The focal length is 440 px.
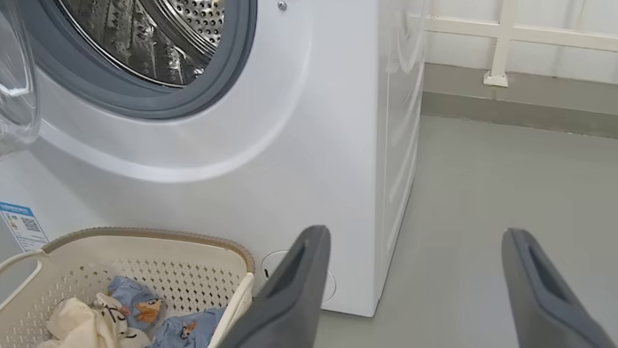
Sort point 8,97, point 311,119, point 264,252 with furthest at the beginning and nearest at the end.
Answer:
1. point 264,252
2. point 311,119
3. point 8,97

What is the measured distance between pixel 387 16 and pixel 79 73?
1.192ft

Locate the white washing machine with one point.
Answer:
[332,116]

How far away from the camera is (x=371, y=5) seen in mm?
372

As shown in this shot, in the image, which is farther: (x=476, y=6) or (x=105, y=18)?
(x=476, y=6)

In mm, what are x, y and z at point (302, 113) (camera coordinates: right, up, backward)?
(-6, 61, -456)

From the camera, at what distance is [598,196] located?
2.720 feet

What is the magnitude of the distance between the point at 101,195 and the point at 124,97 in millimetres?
149

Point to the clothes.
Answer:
(176,341)

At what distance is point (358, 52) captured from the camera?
400mm

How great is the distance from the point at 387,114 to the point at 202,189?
0.240 metres

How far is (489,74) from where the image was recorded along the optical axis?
1.158 metres

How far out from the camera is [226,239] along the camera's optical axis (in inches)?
23.69

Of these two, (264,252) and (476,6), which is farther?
(476,6)

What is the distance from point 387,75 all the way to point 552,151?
0.752 metres

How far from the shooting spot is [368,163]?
0.461 metres

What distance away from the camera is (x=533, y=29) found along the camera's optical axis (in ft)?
3.450

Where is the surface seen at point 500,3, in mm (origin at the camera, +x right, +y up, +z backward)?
(491, 444, -1075)

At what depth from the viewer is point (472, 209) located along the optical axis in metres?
0.822
